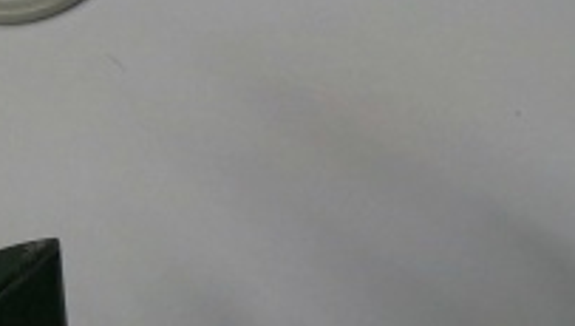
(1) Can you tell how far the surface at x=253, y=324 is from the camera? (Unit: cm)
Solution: 14.8 centimetres from the camera.
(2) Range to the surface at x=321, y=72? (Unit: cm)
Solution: Estimated at 18.7 centimetres.
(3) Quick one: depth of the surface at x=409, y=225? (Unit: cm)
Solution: I'd estimate 15.8 centimetres.
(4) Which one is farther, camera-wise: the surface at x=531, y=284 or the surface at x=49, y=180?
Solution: The surface at x=49, y=180 is the farther one.
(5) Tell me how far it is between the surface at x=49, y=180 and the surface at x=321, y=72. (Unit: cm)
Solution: Close to 8.5 centimetres.
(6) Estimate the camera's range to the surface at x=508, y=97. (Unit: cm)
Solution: 17.6 centimetres.
